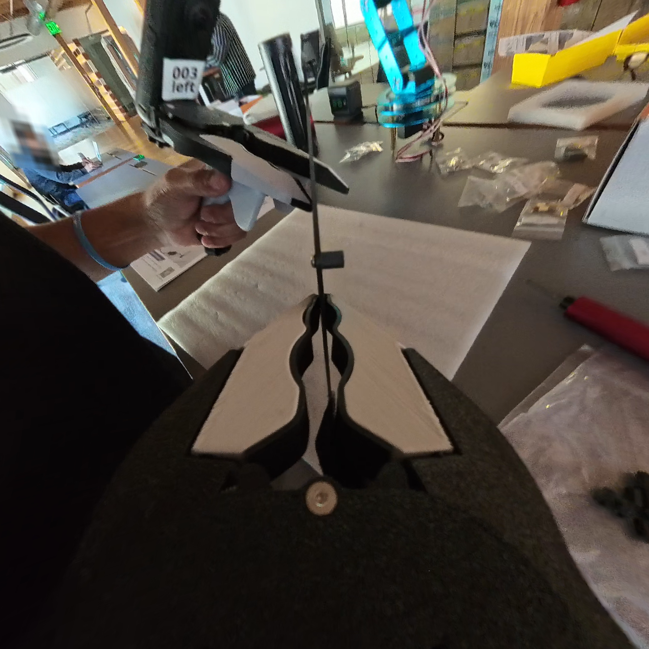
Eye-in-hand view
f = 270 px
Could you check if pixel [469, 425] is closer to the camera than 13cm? Yes.
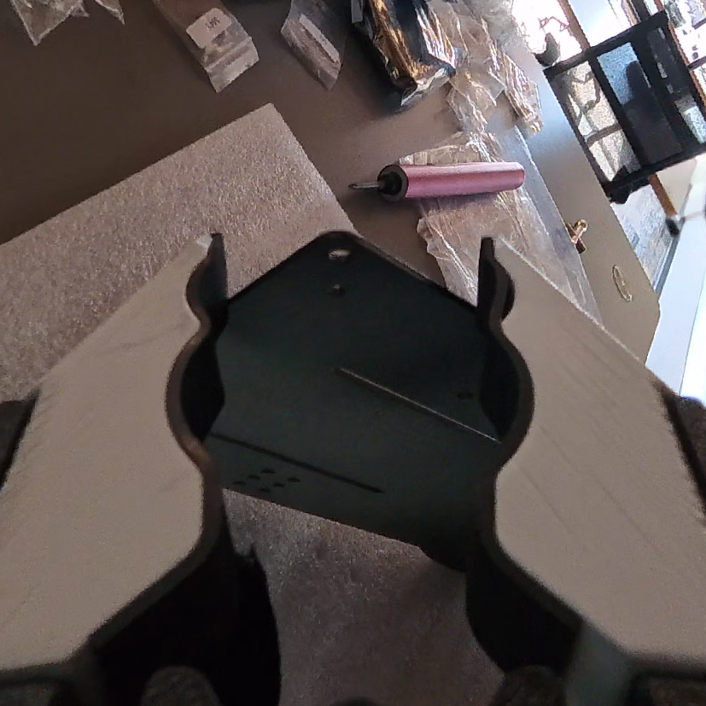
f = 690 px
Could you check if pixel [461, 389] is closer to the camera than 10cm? No.
